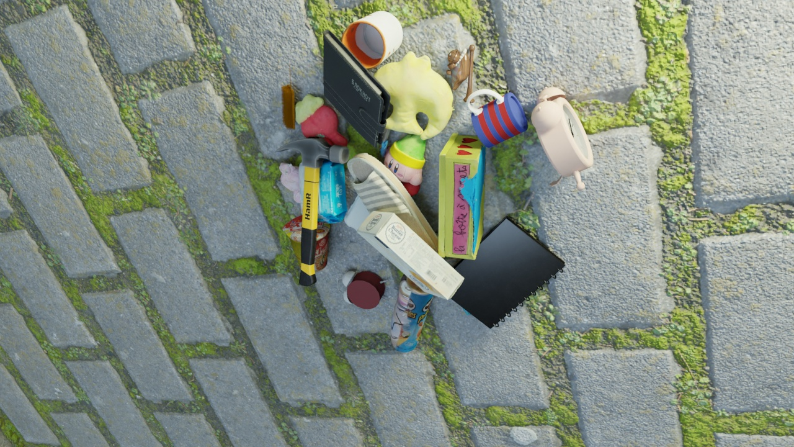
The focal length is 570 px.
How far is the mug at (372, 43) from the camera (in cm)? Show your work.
Endpoints: (353, 55), (395, 17)
Physical size: about 10.2 cm
Size in pixels = sqrt((395 - 353)^2 + (55 - 17)^2) = 57 px
Distance = focal length * physical size / size in pixels = 570 * 10.2 / 57 = 102.0 cm
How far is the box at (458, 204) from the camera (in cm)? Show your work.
Endpoints: (463, 135), (459, 258)
Physical size: about 24.0 cm
Size in pixels = sqrt((463 - 459)^2 + (258 - 135)^2) = 123 px
Distance = focal length * physical size / size in pixels = 570 * 24.0 / 123 = 111.2 cm
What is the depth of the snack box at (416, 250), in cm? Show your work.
Endpoints: (367, 216), (454, 294)
Physical size: about 23.2 cm
Size in pixels = sqrt((454 - 367)^2 + (294 - 216)^2) = 117 px
Distance = focal length * physical size / size in pixels = 570 * 23.2 / 117 = 113.0 cm
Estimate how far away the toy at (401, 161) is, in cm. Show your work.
Endpoints: (410, 133), (411, 195)
Physical size: about 12.3 cm
Size in pixels = sqrt((411 - 410)^2 + (195 - 133)^2) = 62 px
Distance = focal length * physical size / size in pixels = 570 * 12.3 / 62 = 113.1 cm
